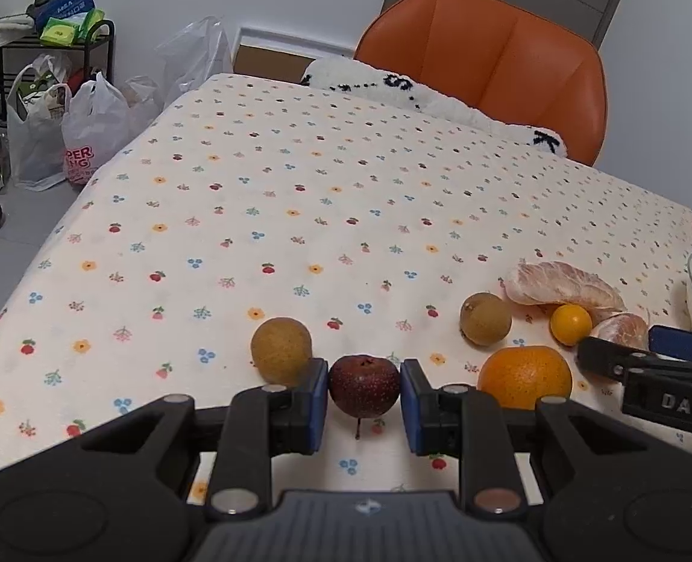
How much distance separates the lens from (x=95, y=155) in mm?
1204

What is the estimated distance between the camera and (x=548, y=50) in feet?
2.298

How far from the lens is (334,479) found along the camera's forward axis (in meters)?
0.156

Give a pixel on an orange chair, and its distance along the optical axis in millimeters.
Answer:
(492, 60), 753 millimeters

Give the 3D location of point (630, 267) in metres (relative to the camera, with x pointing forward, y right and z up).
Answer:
(0.339, 0.249, 0.010)

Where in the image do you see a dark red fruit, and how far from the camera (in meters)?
(363, 384), 0.145 meters

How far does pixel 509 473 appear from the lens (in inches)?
2.67

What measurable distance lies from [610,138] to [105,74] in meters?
1.965

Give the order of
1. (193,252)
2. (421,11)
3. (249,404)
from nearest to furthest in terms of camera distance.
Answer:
(249,404)
(193,252)
(421,11)

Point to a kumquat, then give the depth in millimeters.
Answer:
[570,323], 233 millimeters

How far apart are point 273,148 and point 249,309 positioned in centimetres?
16.8

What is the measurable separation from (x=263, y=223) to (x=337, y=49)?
1483 millimetres

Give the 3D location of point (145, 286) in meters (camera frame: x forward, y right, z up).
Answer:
(0.201, -0.096, -0.003)

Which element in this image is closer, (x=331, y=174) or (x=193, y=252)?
(x=193, y=252)

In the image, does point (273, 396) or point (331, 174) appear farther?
point (331, 174)

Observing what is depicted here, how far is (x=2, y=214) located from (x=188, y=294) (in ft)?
4.761

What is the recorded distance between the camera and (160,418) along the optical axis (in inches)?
3.61

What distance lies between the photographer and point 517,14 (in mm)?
729

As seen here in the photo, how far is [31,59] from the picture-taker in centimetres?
133.8

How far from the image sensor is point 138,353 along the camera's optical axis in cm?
17.3
